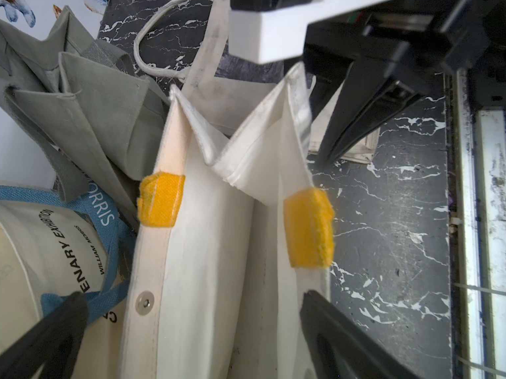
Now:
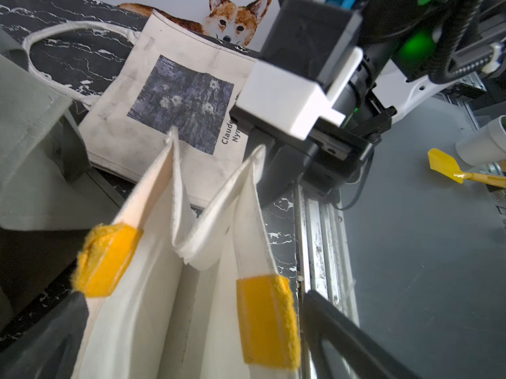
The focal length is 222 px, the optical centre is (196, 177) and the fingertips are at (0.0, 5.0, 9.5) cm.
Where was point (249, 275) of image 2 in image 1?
[292, 193]
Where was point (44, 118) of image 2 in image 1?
[136, 101]
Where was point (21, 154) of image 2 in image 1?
[129, 129]
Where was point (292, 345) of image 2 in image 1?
[322, 246]
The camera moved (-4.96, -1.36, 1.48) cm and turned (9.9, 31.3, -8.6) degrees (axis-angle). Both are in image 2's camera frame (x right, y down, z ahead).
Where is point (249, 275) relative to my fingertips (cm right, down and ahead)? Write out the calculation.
Same point in image 1: (292, 193)
Lens distortion: small
Corrected for the turn = (292, 193) rotated by (-9.9, -31.3, 8.6) degrees = (160, 235)
Parallax in x = 160 - 249 = -89 px
Pixels from centre = 160 - 196 = -36 px
Depth = (focal length × move right - pixels from centre × move ahead) / parallax = (222 × (-4.96) - (-36) × 1.48) / (-89) = (-1101.12 - (-53.28)) / (-89) = -1047.84 / (-89) = 11.8 cm
Right of the camera ≈ 2.9 cm
Down from the camera ≈ 4.9 cm
Offset = (right, down, depth) - fingertips = (2.9, 4.9, 11.8) - (0.0, 5.0, 9.5) = (2.9, -0.1, 2.3) cm
Between the fingers? no
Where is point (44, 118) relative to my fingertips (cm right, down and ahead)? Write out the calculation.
Same point in image 1: (136, 101)
Lens distortion: small
Corrected for the turn = (136, 101) rotated by (-9.9, -31.3, 8.6) degrees = (-11, 102)
Parallax in x = -11 - 44 = -55 px
Pixels from centre = -11 - 196 = -207 px
Depth = (focal length × move right - pixels from centre × move ahead) / parallax = (222 × (-4.96) - (-207) × 1.48) / (-55) = (-1101.12 - (-306.36)) / (-55) = -794.76 / (-55) = 14.5 cm
Right of the camera ≈ -10.0 cm
Down from the camera ≈ -3.6 cm
Offset = (right, down, depth) - fingertips = (-10.0, -3.6, 14.5) - (0.0, 5.0, 9.5) = (-10.0, -8.6, 5.0) cm
Between the fingers? no
